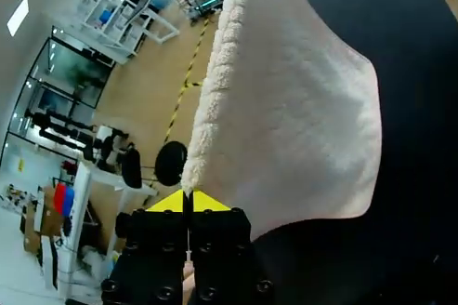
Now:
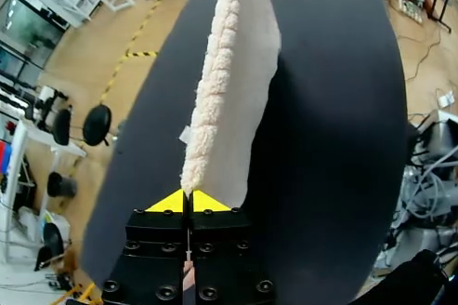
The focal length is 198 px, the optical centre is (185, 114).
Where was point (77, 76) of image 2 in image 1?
[134, 113]
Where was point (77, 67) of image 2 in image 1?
[133, 103]
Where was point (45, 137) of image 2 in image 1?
[111, 178]
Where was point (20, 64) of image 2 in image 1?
[70, 105]
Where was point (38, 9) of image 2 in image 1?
[80, 50]
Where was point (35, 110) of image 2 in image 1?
[94, 150]
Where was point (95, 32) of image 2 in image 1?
[144, 66]
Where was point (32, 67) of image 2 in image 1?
[83, 107]
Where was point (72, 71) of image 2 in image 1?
[128, 107]
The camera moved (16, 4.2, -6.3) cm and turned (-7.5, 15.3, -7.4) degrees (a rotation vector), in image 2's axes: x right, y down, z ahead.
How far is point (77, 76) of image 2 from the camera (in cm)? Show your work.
In image 1: (134, 113)
Lens distortion: too large to triangulate
Depth ≈ 242.0 cm
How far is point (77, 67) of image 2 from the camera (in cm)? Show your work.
In image 1: (133, 103)
Lens distortion: too large to triangulate
Depth ≈ 253.9 cm
